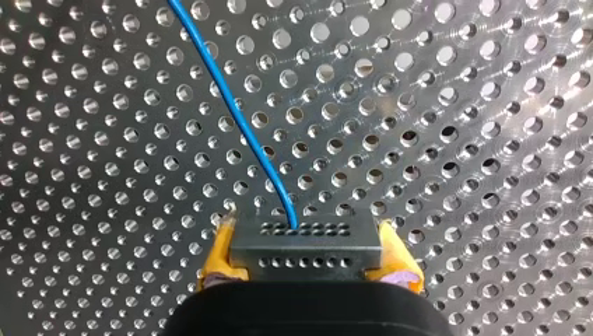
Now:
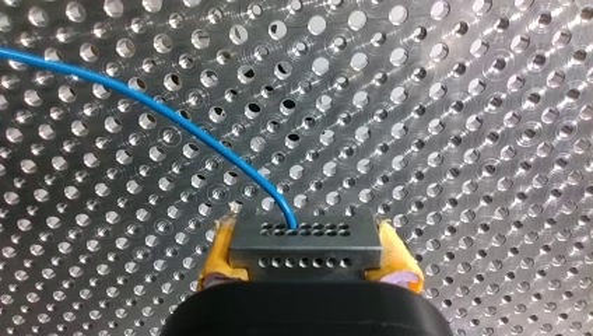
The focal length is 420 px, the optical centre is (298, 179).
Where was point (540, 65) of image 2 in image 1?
out of view
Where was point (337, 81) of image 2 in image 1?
out of view
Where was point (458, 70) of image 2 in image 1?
out of view
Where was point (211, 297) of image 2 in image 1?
on the gripper
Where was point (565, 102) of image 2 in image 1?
out of view
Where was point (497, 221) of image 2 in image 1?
out of view
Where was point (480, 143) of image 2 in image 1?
out of view
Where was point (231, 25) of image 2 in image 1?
out of view
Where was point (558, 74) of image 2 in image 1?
out of view
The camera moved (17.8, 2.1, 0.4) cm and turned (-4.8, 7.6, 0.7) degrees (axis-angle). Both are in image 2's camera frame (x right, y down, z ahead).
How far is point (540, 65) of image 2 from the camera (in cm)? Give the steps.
In image 1: out of view, so can't triangulate
Estimated depth ≈ 21.8 cm
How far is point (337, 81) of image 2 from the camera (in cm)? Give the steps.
In image 1: out of view, so can't triangulate
Estimated depth ≈ 22.5 cm
